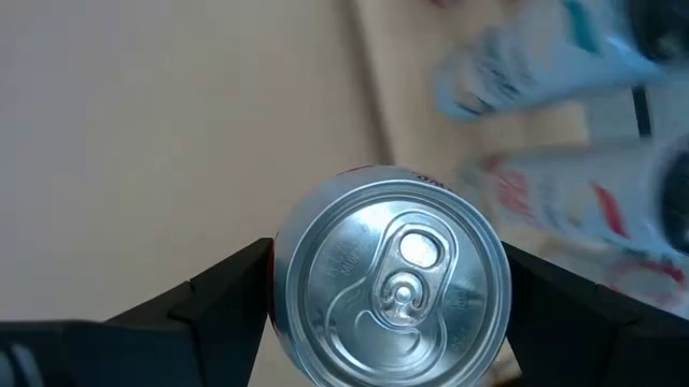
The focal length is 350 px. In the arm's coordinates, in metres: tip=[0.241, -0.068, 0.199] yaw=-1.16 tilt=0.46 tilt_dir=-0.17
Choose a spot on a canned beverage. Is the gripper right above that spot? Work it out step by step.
Canned beverage: at (390, 282)
Where the gripper would land: (383, 254)
Error right in the picture ≈ -0.008 m
Error up in the picture ≈ -0.003 m
Picture right, in the arm's axes = (cos(yaw), sin(yaw)) = (cos(-1.16), sin(-1.16)) = (0.399, -0.917)
Picture up, in the arm's axes = (-sin(yaw), cos(yaw)) = (0.917, 0.399)
Move = error right * picture right + error up * picture up = -0.008 * (0.399, -0.917) + (-0.003) * (0.917, 0.399) = (-0.006, 0.006) m
New position = tip + move = (0.241, -0.068) + (-0.006, 0.006) = (0.235, -0.062) m
Distance to move = sqrt((-0.006)^2 + 0.006^2) = 0.008 m
Lined up (within 0.02 m)? 0.008 < 0.02, so yes
